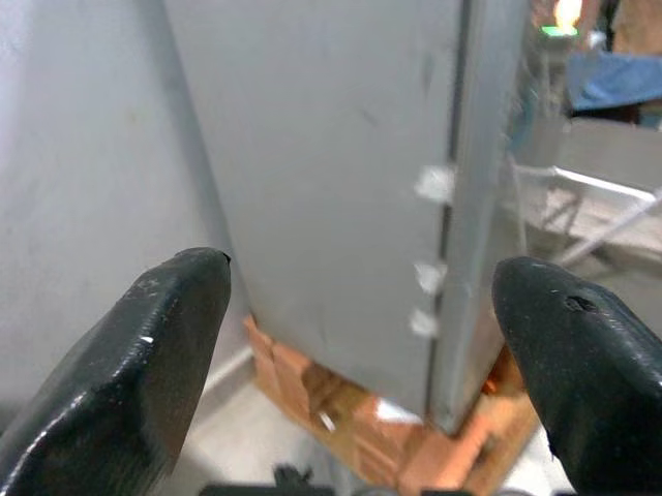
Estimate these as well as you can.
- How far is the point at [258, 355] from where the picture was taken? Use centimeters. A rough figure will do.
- 91 centimeters
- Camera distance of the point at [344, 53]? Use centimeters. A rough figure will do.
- 39 centimeters
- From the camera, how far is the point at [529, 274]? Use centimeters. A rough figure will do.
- 9 centimeters
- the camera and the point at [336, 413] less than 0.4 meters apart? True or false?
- false
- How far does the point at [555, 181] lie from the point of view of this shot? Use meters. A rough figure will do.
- 0.91 meters
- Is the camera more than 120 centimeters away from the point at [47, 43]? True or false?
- false
